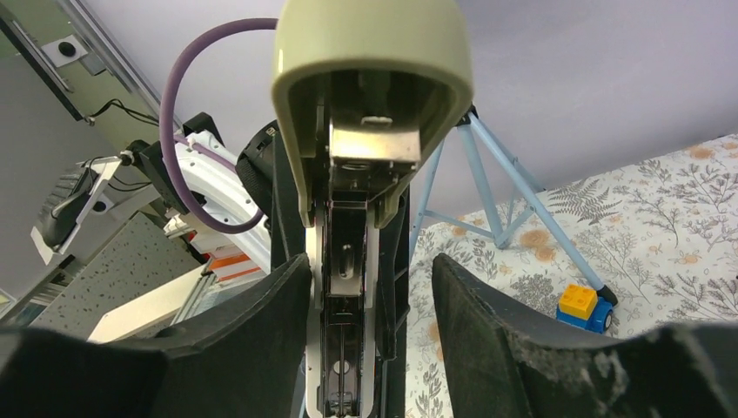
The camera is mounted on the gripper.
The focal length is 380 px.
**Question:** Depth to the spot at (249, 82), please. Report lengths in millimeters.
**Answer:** Depth: 671 millimeters.

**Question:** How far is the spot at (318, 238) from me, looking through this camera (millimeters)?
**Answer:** The camera is 132 millimeters from the spot at (318, 238).

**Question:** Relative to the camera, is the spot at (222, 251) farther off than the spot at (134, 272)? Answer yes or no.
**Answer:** no

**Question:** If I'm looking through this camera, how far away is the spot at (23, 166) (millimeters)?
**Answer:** About 1706 millimeters from the camera.

